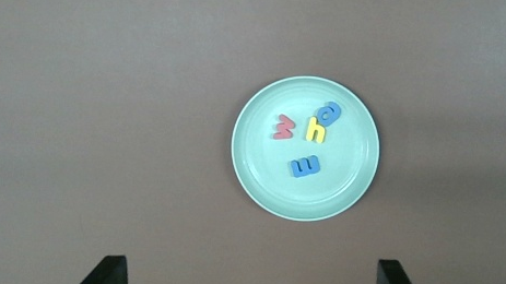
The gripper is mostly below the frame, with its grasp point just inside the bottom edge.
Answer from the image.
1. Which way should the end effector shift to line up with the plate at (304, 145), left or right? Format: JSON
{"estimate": "right"}
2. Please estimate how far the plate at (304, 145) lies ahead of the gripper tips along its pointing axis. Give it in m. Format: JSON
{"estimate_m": 0.431}
